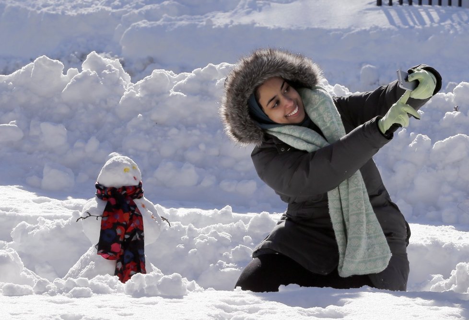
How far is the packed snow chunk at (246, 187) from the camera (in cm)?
1185.2
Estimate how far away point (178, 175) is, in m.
12.180
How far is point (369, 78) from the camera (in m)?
18.719
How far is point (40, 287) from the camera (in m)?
5.574
